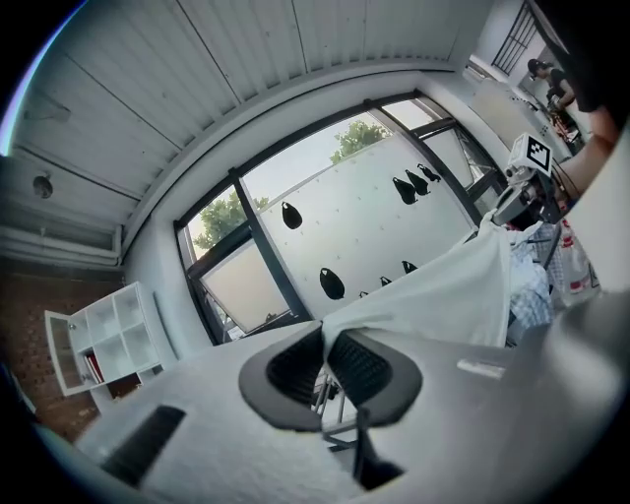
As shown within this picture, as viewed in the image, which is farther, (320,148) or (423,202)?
(320,148)

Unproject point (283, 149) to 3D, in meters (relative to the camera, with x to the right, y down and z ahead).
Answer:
(-0.385, -1.023, 1.343)

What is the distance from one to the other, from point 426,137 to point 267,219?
186.7 cm

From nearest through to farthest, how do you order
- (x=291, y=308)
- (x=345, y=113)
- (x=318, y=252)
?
(x=291, y=308)
(x=318, y=252)
(x=345, y=113)

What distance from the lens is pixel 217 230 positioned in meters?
1.33

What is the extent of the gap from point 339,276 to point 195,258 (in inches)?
59.72

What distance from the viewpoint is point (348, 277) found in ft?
3.62

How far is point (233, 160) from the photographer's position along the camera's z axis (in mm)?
1234

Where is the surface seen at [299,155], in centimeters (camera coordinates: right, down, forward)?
(-20.5, -92.7, 132.8)

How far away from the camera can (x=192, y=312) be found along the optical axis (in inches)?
41.40

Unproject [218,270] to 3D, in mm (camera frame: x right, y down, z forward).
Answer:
(-986, 210, 1264)

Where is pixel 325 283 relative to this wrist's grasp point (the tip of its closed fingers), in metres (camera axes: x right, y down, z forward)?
(0.029, 0.219, 1.008)

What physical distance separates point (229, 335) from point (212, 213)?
1.26 metres

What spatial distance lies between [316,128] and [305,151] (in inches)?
12.00

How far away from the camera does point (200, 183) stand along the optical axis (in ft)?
3.92

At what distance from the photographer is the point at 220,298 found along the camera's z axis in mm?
1238

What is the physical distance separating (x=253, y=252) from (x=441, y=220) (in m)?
1.66

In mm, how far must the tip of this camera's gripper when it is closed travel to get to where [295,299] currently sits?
996

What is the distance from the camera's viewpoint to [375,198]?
45.74 inches

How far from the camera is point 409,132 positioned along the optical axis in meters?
1.13

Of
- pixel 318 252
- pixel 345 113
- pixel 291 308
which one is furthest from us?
pixel 345 113

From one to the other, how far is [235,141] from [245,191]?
477 millimetres

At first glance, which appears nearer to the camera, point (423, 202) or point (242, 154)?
point (423, 202)

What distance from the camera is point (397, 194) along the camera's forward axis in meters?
1.14

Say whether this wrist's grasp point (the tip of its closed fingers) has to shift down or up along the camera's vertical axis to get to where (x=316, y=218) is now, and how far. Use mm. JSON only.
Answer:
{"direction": "up", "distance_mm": 302}

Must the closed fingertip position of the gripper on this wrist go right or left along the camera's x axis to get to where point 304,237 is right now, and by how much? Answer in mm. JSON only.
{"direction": "left", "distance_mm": 135}

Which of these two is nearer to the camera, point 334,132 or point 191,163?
point 191,163
